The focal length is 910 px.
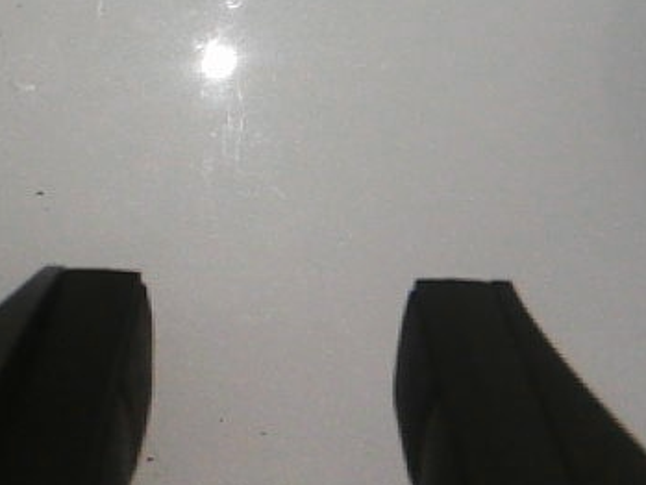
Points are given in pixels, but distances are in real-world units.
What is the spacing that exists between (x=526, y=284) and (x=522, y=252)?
12 millimetres

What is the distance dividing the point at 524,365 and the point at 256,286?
0.251 meters

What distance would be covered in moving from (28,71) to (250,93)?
97mm

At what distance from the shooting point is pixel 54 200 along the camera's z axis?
35.9 centimetres

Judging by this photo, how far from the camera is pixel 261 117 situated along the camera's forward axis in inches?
14.54

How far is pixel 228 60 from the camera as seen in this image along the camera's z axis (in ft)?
1.240

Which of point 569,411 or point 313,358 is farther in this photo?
point 313,358

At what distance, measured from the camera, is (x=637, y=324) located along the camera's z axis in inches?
13.43

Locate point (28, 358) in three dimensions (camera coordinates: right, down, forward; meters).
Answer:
(-0.031, 0.012, 0.098)

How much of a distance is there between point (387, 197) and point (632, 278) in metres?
0.094

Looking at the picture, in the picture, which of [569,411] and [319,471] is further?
[319,471]

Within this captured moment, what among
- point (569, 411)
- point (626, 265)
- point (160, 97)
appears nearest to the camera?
point (569, 411)

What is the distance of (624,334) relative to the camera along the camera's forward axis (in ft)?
1.117

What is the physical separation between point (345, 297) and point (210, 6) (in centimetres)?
14.2

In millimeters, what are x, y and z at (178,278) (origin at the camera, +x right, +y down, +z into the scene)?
(-55, 14, 348)

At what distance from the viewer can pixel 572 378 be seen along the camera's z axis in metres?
0.098

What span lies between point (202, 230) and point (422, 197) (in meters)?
0.087

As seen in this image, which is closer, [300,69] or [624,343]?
[624,343]

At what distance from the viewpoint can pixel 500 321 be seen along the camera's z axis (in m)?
0.108

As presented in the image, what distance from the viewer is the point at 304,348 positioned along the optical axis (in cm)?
34.0

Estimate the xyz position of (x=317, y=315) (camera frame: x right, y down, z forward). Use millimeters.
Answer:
(-2, 27, 343)

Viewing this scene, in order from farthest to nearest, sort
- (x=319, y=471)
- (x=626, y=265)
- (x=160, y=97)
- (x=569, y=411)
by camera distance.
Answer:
1. (x=160, y=97)
2. (x=626, y=265)
3. (x=319, y=471)
4. (x=569, y=411)

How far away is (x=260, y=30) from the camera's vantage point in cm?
38.3
